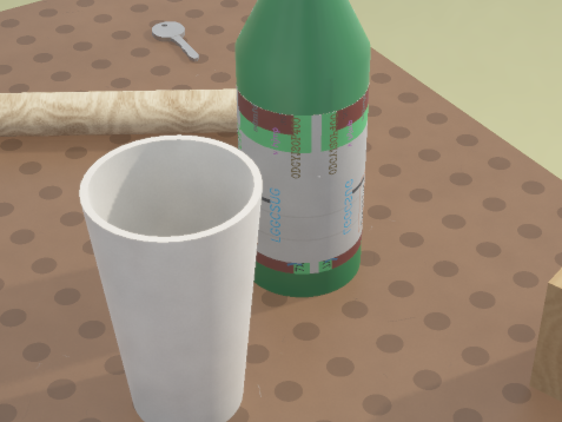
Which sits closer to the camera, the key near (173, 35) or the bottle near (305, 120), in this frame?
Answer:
It looks like the bottle is nearer.
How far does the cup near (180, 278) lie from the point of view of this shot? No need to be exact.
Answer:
Roughly 42 cm from the viewpoint.
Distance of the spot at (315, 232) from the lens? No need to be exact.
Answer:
The spot at (315, 232) sits about 53 cm away.
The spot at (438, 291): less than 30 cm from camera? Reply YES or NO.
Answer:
NO
